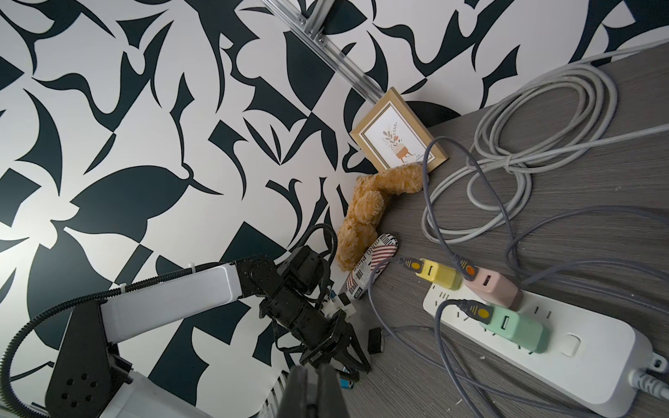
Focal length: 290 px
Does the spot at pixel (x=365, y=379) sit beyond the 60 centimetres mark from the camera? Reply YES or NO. NO
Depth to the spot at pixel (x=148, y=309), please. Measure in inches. Roughly 14.9 inches.
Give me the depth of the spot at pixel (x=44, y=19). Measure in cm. 55.2 centimetres from the camera.
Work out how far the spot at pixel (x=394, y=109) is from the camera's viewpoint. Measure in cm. It's roughly 66.2 centimetres from the lens.
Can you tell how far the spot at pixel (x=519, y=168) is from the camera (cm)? It's about 45.6 centimetres away.
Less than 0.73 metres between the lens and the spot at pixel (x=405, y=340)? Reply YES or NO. YES
